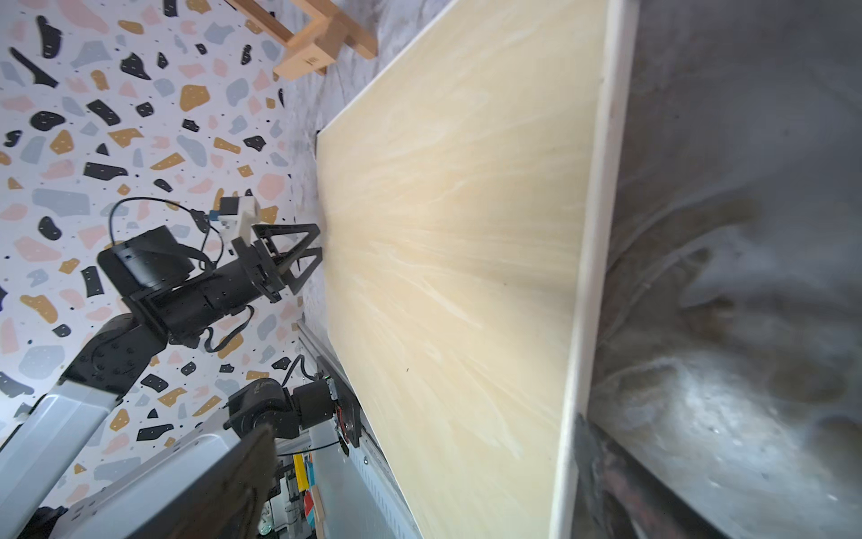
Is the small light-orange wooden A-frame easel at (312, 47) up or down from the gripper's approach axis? up
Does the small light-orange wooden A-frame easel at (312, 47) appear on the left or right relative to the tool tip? left
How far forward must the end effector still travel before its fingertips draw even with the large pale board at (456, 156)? 99 millimeters
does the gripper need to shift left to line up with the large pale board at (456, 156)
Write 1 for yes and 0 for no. 0
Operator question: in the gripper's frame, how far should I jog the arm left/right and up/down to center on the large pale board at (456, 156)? right by 15 millimeters, then up by 66 millimeters
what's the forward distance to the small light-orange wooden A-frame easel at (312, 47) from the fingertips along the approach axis 242 millimeters
